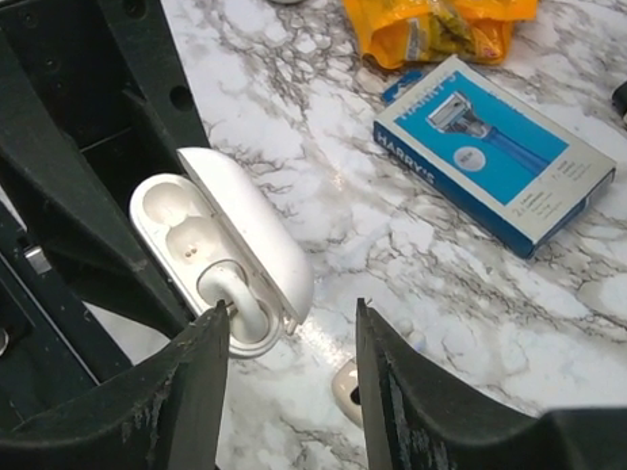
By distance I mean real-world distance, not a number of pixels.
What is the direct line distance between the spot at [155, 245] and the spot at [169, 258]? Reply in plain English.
Somewhere around 0.6 cm.
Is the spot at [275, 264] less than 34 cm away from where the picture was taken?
Yes
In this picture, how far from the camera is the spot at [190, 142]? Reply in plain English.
It's 18.5 cm away.
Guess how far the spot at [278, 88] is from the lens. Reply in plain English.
Roughly 58.4 cm from the viewpoint.
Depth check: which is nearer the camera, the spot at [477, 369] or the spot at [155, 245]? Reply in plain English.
The spot at [155, 245] sits closer.
